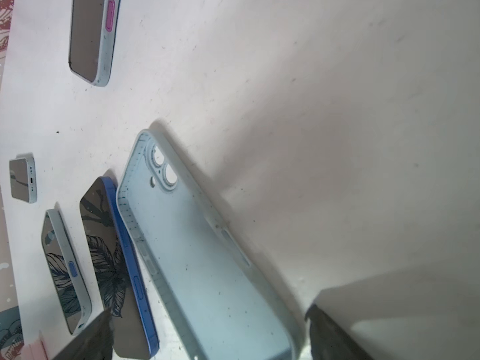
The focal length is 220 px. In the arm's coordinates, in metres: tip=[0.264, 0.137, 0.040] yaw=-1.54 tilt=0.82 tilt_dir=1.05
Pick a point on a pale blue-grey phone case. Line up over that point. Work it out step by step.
Pale blue-grey phone case: pixel (241, 334)
Where the gripper would land: (252, 294)
Offset right in the image ≈ -0.007 m
Offset up in the image ≈ -0.023 m
Image right, in the arm's axes = (cos(yaw), sin(yaw)) = (cos(-1.54), sin(-1.54)) = (0.031, -1.000)
Image up, in the arm's axes = (-sin(yaw), cos(yaw)) = (1.000, 0.031)
Move = offset right × image right + offset up × image up = -0.007 × (0.031, -1.000) + (-0.023) × (1.000, 0.031) = (-0.023, 0.006) m
Goal = tip + move = (0.264, 0.137) + (-0.023, 0.006) = (0.241, 0.143) m
Length of the move = √((-0.023)² + 0.006²) = 0.024 m
Lined up already (within 0.02 m)? 0.024 ≥ 0.02, so no
